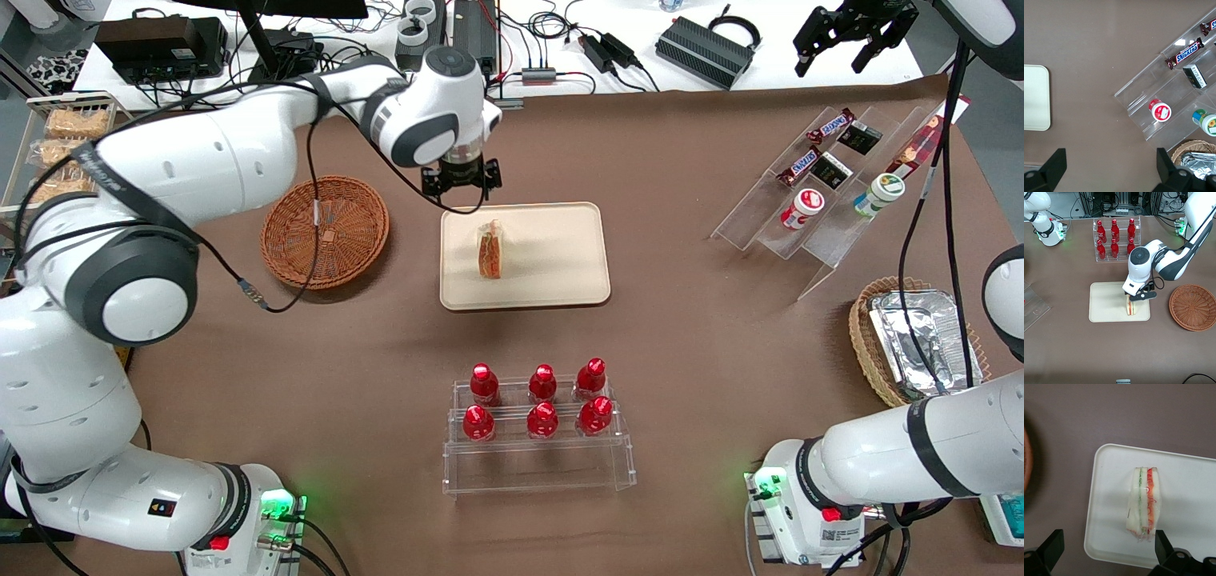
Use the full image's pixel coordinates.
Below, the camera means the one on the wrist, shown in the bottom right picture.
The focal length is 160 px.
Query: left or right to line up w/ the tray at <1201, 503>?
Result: From what I can see, right.
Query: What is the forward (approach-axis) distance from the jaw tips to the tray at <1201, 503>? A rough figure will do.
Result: I'd say 0.18 m.
